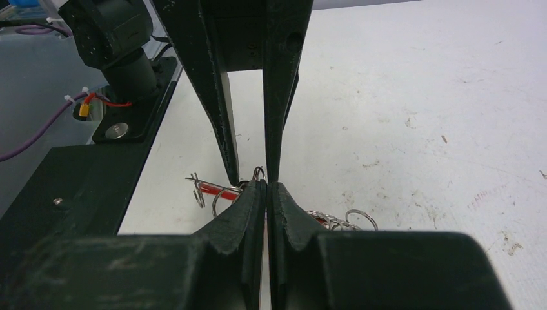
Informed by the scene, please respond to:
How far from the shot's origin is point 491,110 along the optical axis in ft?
1.099

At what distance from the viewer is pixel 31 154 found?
0.354 metres

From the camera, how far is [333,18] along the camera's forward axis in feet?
1.801

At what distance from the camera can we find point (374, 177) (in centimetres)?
28.5

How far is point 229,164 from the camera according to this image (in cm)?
15.5

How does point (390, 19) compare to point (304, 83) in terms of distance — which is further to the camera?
point (390, 19)

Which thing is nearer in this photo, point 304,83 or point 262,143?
point 262,143

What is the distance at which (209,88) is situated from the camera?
0.446 feet

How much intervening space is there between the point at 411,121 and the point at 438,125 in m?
0.030

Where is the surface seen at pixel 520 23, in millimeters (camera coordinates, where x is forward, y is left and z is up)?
(465, -417, 219)

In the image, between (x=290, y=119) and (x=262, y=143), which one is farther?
(x=290, y=119)

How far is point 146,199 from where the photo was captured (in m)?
0.293

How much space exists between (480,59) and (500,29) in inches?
4.44

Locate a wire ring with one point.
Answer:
(258, 173)

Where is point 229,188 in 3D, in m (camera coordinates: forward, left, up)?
(0.286, 0.043, -0.035)

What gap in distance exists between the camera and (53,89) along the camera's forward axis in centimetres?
46.0

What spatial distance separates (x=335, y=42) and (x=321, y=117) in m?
0.203

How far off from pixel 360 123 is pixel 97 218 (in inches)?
12.21
